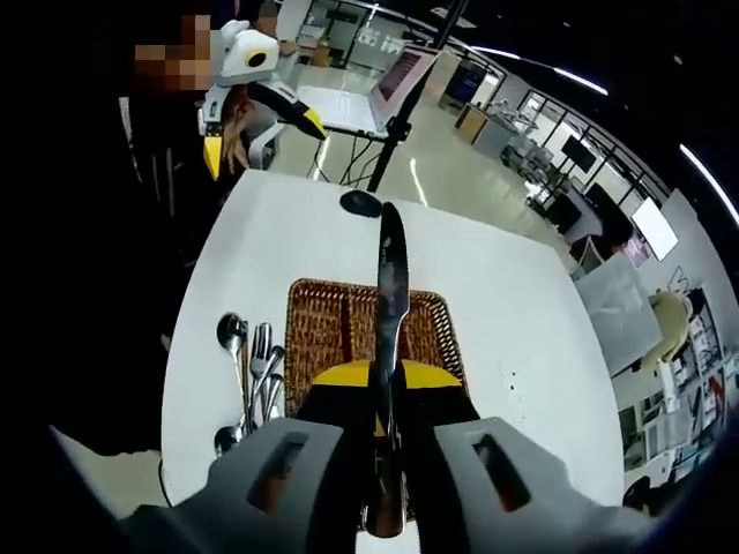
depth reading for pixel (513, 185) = 409.7 cm
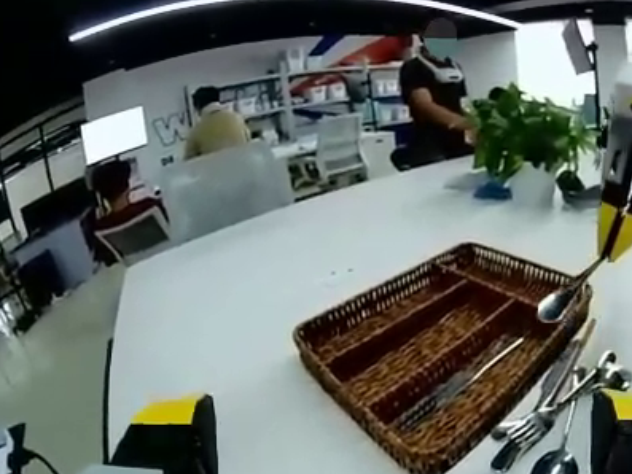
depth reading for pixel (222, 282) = 73.5 cm
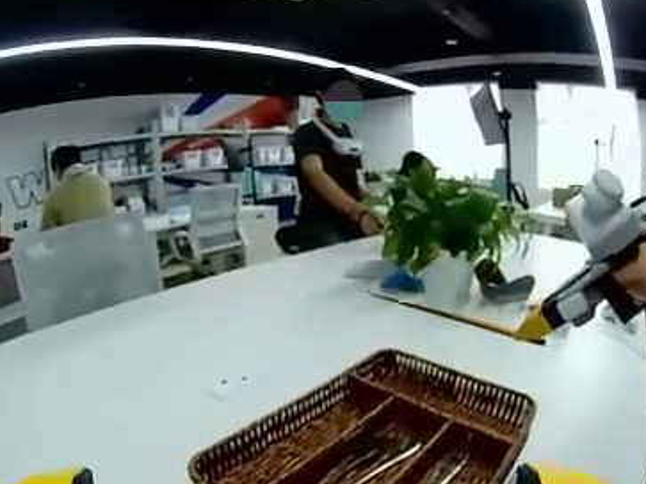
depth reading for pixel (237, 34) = 388.3 cm
